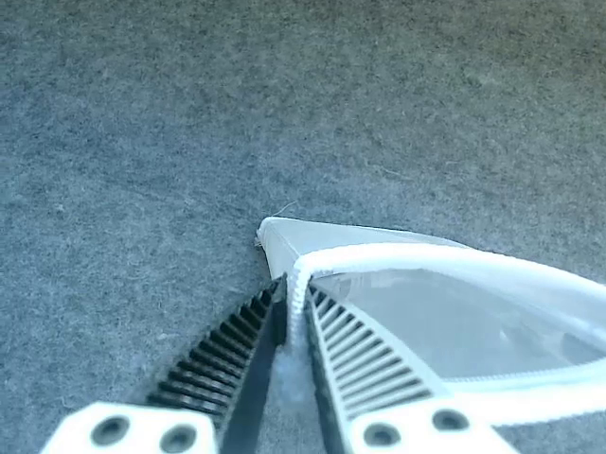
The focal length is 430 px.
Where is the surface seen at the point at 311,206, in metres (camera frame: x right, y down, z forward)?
(0.005, -0.017, 0.332)

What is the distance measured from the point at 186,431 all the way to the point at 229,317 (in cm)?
4.0

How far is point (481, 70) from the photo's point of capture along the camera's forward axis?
38.7 centimetres

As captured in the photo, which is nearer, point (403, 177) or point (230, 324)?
point (230, 324)

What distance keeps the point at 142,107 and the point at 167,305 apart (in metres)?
0.156

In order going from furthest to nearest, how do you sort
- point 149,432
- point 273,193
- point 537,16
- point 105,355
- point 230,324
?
1. point 537,16
2. point 273,193
3. point 105,355
4. point 230,324
5. point 149,432

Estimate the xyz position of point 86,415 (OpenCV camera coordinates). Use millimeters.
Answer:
(-39, 33, 76)

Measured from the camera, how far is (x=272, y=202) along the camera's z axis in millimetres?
329

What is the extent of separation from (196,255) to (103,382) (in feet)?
0.331

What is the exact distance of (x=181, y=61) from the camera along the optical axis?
35.1 centimetres

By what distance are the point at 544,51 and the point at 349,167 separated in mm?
231

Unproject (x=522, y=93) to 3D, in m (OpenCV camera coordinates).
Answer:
(0.196, -0.122, 0.387)

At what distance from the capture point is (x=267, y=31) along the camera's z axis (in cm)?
36.9

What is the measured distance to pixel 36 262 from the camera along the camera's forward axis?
29.5 centimetres

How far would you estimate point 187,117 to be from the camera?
1.111 feet

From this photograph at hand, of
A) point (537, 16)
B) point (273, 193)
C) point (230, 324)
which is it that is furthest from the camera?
point (537, 16)

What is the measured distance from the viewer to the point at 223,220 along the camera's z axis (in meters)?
0.320

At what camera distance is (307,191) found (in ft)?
1.098

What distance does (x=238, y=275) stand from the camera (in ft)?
1.020

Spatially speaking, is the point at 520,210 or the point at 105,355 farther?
the point at 520,210

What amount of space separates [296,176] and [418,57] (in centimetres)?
16.2

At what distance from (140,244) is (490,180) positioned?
0.924 ft

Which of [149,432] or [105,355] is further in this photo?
[105,355]
